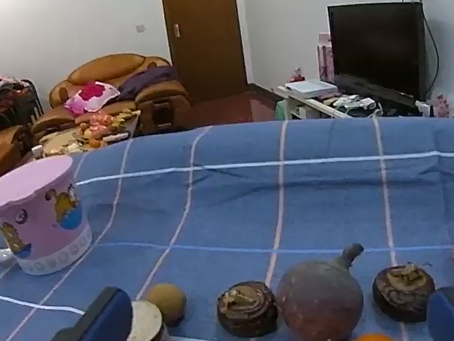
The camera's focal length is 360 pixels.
<question>With a barrier placed midway between the purple round fruit @ (319,299) and the pink cartoon mug, which side of it in the image, left or right, would the arm reach to grab the purple round fruit @ (319,299)?</question>
<answer>right</answer>
<question>Is the purple round fruit @ (319,299) the wrong answer to 'which is more to the right in this image, the purple round fruit @ (319,299) or the pink cartoon mug?'</question>
<answer>no</answer>
